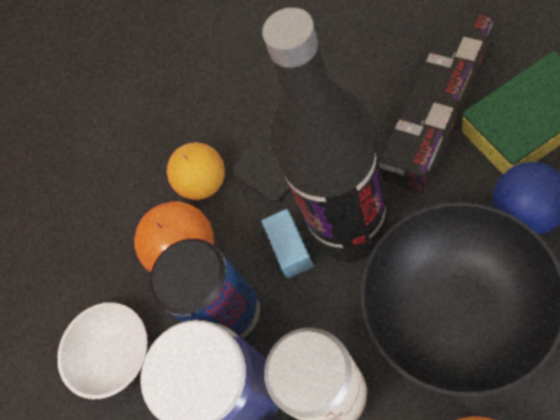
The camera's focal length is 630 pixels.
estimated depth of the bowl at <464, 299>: 57.4 centimeters
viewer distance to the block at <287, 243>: 60.6 centimeters
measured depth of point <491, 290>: 57.1 centimeters
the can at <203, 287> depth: 50.7 centimeters
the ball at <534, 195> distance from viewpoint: 53.6 centimeters
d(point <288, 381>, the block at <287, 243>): 17.2 centimeters
